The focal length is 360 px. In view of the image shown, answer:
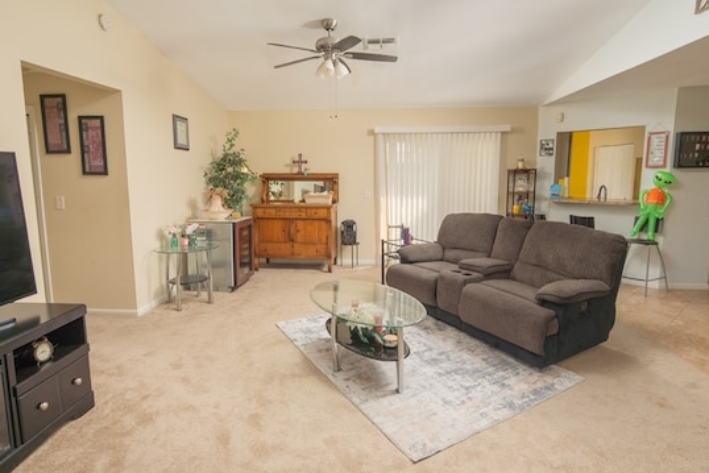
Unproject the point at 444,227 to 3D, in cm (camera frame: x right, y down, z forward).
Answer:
(99, -11, 408)

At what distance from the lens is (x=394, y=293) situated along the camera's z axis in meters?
2.91

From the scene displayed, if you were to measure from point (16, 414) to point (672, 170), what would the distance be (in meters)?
5.81

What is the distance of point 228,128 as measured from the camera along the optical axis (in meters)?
5.31

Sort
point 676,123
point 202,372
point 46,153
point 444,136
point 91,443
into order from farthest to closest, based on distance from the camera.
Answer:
point 444,136 → point 676,123 → point 46,153 → point 202,372 → point 91,443

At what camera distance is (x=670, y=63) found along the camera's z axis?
3.13 metres

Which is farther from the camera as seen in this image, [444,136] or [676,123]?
[444,136]

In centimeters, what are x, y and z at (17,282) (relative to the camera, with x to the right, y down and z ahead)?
(-168, 23, 174)

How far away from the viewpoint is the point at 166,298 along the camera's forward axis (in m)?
3.77

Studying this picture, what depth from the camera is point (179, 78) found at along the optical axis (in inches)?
154

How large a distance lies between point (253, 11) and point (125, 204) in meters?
2.01

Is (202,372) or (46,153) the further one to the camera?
(46,153)

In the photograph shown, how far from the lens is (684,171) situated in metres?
4.11

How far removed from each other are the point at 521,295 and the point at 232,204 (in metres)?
3.43

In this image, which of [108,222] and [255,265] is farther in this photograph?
[255,265]

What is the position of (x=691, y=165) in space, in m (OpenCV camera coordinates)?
(3.63, -0.78, 4.06)

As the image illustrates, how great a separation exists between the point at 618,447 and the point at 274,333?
230 centimetres

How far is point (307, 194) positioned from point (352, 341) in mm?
3013

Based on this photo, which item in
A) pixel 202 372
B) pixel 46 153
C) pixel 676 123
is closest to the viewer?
pixel 202 372

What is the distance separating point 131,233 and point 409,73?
3.37m

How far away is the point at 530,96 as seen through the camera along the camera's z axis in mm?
4845

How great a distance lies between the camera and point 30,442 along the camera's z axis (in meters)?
1.67

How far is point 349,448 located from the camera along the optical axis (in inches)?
70.9
